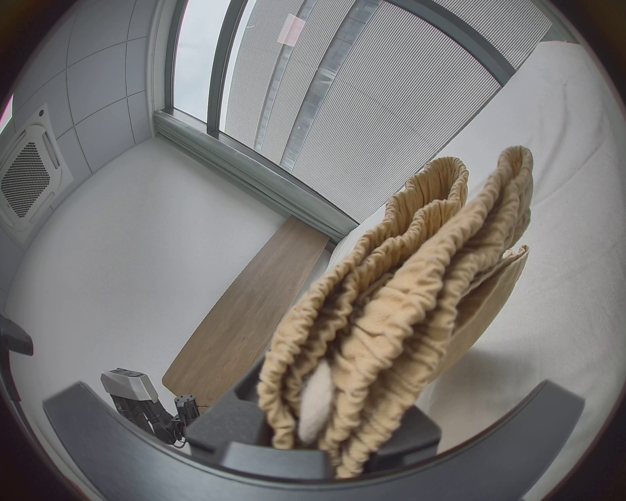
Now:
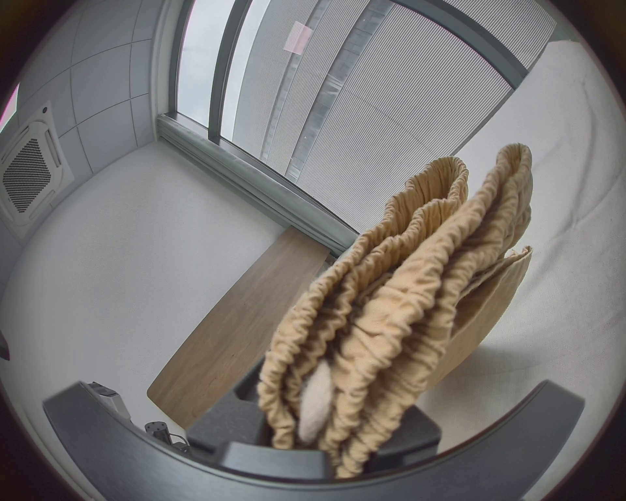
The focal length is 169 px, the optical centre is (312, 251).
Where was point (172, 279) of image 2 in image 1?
[181, 269]
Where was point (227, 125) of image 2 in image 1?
[223, 118]
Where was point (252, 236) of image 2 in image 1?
[255, 227]
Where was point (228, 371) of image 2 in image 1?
[240, 353]
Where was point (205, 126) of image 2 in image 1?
[203, 121]
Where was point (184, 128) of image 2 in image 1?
[182, 123]
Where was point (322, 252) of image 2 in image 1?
[322, 240]
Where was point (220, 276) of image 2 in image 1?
[227, 264]
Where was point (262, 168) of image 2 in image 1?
[262, 161]
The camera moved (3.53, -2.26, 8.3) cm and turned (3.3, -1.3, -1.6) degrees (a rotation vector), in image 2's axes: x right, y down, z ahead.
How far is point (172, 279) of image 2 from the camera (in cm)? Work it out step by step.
Same point in image 1: (181, 269)
Lens distortion: too large to triangulate
Depth by eye ≈ 87.0 cm
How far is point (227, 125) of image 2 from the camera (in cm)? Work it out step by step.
Same point in image 1: (223, 118)
Lens distortion: too large to triangulate
Depth by eye ≈ 117.7 cm
